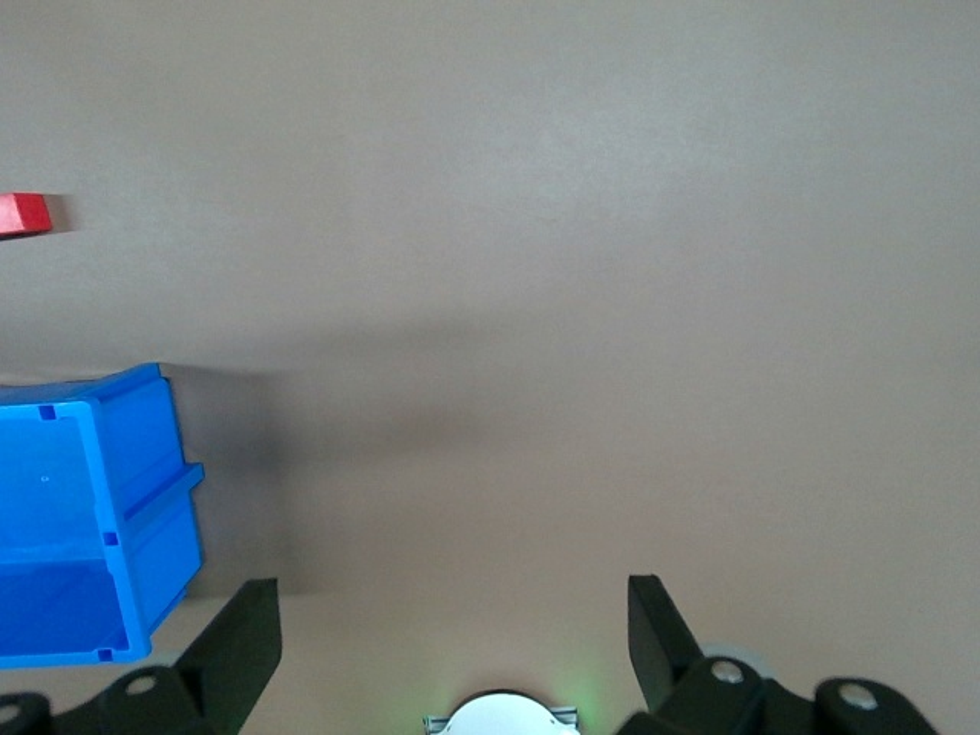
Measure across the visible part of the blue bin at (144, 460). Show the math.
Physical span ≈ 25.8 cm
Edge pixels: (102, 378), (102, 662)
Apparent span = 662 - 378 = 284 px
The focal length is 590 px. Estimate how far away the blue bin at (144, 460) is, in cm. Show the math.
Depth = focal length × physical span / apparent span = 590 × 25.8 / 284 = 53.6 cm
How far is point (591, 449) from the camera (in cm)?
63.8
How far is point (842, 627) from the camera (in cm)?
68.4
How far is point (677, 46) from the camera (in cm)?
54.6
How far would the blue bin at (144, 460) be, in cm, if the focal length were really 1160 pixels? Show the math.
Depth = focal length × physical span / apparent span = 1160 × 25.8 / 284 = 105.4 cm
